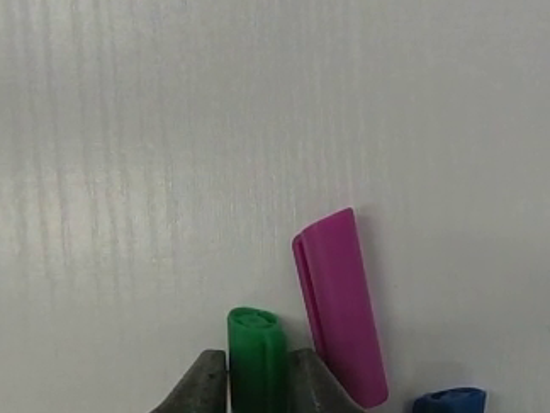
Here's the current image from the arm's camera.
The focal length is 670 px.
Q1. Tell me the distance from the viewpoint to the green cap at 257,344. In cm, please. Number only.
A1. 13.9

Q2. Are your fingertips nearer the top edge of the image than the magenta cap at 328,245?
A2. no

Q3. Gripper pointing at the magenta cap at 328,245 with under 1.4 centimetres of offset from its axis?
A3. no

